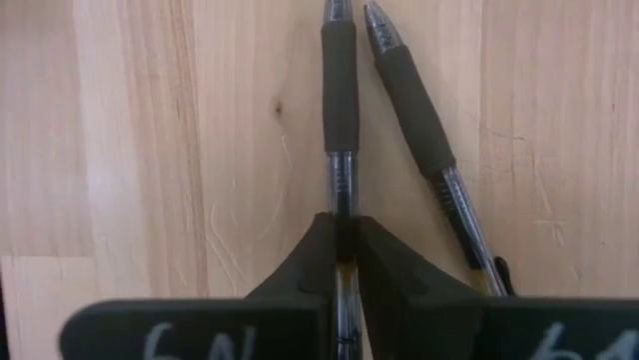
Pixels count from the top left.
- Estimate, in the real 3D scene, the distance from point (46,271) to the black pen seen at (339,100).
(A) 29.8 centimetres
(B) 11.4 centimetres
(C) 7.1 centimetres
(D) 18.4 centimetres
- B
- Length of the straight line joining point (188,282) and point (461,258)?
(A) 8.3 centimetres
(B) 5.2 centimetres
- A
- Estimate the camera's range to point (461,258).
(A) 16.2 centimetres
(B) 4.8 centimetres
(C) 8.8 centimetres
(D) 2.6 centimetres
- C
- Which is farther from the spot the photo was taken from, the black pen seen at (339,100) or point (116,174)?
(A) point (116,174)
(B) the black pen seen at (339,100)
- A
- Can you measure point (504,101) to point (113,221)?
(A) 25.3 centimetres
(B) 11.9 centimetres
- B
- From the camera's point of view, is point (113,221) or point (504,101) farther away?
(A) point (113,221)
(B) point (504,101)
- A
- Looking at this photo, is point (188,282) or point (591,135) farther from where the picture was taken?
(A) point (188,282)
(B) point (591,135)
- A
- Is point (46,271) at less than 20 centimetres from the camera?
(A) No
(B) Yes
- B
